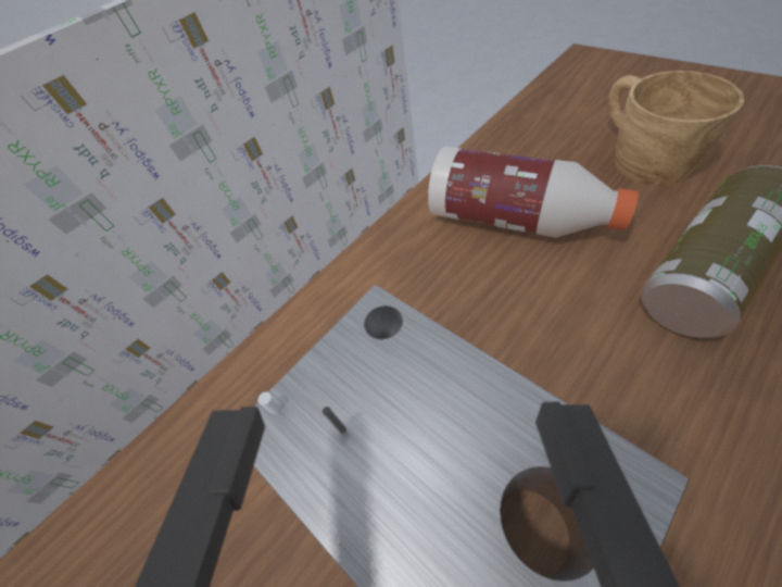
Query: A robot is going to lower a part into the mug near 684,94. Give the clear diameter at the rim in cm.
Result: 7.3 cm
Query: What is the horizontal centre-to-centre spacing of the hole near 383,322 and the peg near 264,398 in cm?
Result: 7.6 cm
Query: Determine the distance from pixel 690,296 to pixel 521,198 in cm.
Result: 12.7 cm
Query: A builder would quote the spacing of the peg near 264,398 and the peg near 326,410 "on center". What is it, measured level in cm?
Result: 4.1 cm
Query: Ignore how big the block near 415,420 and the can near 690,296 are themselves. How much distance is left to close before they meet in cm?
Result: 11.3 cm
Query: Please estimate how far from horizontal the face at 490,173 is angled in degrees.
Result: 26°
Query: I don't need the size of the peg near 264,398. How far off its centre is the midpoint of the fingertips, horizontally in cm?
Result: 8.1 cm
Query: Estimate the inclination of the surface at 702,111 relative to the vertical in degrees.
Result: 5°
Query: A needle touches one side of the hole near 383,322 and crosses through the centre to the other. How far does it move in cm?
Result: 2.4 cm
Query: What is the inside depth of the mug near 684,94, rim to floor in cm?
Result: 5.7 cm
